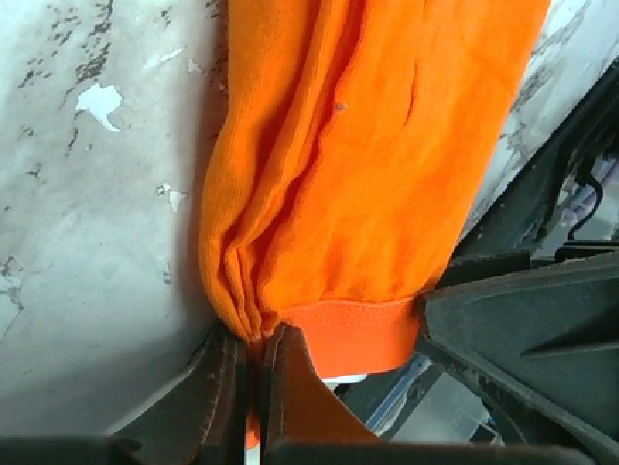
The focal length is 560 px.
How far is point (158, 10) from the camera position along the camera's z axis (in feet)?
0.30

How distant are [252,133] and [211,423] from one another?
57 mm

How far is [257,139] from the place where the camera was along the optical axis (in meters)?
0.11

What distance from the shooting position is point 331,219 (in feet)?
0.44

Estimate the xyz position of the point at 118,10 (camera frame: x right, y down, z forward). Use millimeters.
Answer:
(-29, -34, 85)

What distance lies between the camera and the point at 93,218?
98 millimetres

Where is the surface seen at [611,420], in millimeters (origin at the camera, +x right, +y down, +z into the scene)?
(96, 60, 175)

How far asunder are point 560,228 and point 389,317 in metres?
0.33

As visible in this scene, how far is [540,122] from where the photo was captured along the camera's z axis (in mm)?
300

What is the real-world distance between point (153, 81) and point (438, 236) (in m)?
0.09

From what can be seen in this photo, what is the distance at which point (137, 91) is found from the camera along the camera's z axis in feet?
0.31

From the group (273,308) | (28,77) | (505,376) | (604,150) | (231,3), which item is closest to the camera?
(28,77)

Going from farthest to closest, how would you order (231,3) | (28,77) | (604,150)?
(604,150)
(231,3)
(28,77)

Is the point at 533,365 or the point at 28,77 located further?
the point at 533,365

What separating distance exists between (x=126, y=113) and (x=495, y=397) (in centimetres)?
17.8

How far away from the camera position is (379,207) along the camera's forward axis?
145 millimetres

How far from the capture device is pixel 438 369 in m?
0.37

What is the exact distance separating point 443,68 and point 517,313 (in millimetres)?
77

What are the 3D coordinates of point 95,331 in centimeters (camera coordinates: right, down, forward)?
(-4.4, 2.0, 11.1)

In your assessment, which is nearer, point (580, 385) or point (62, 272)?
point (62, 272)

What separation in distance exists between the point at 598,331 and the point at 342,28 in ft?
0.41

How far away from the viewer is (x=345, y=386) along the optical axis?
0.848 ft

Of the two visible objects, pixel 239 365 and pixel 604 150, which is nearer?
pixel 239 365
